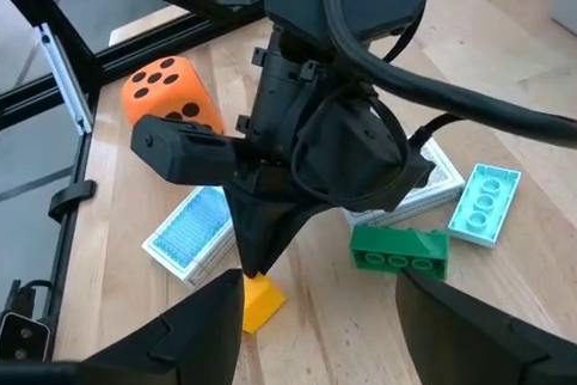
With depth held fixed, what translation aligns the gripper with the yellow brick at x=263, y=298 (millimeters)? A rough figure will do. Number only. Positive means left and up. (24, -99)
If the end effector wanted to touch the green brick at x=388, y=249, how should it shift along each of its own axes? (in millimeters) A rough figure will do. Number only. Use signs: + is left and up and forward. (-61, -56, 139)
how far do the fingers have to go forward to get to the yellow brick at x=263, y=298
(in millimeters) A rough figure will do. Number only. 148
